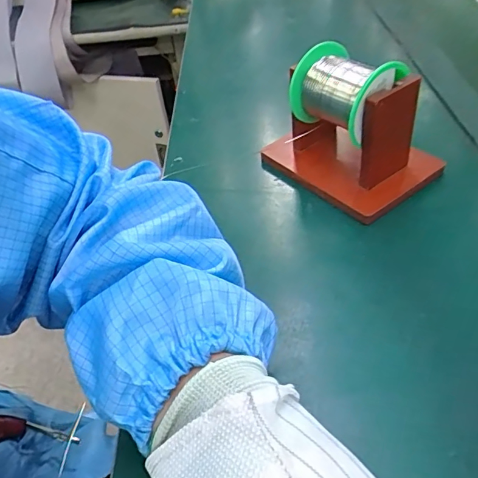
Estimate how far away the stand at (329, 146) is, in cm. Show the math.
Edge pixels: (261, 157), (418, 100)
Actual span ≈ 14.3 cm
Span in the image = √((418 - 261)² + (157 - 100)²) = 167 px
Focal length ≈ 440 px
Depth = focal length · actual span / span in the image = 440 · 14.3 / 167 = 37.7 cm
